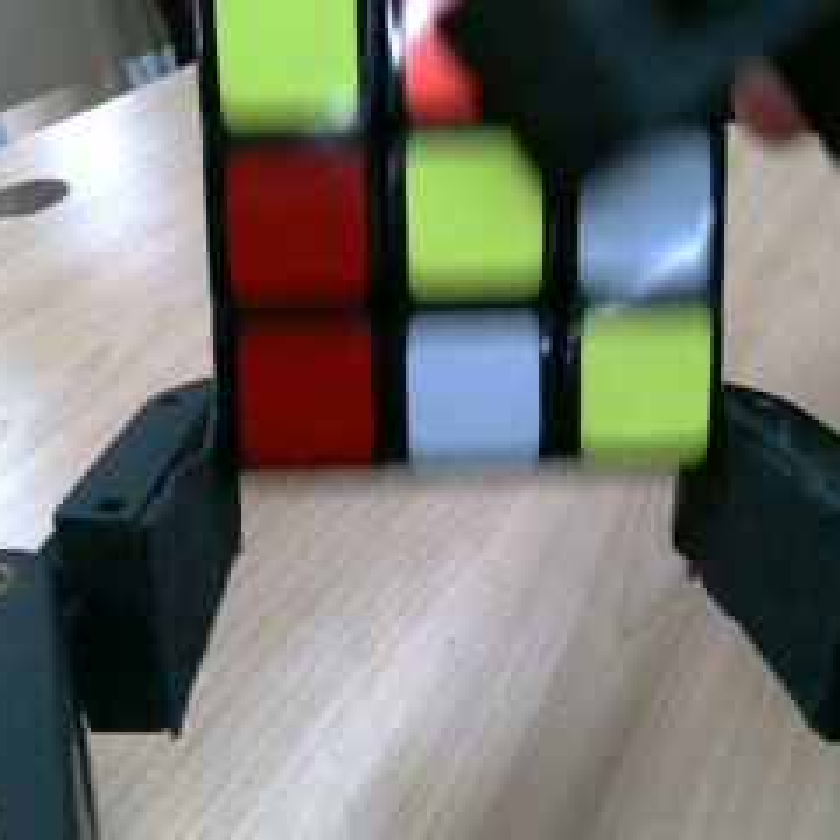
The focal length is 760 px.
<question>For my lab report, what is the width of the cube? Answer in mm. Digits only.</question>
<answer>17</answer>
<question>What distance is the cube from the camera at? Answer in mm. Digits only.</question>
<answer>93</answer>
